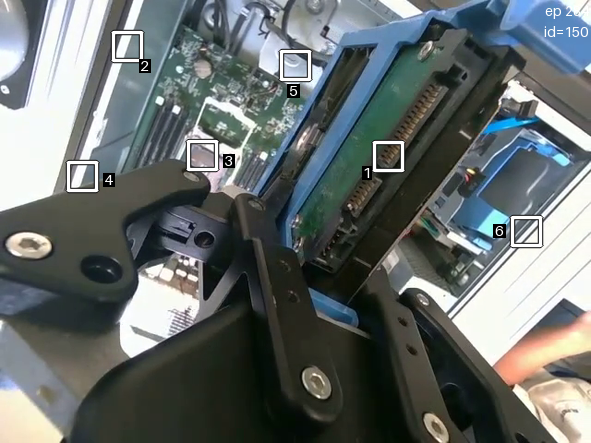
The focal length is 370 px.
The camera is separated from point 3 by 473 mm.
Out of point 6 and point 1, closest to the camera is point 1.
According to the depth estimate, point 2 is 288 mm from the camera.
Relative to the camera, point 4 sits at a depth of 335 mm.
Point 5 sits 355 mm from the camera.
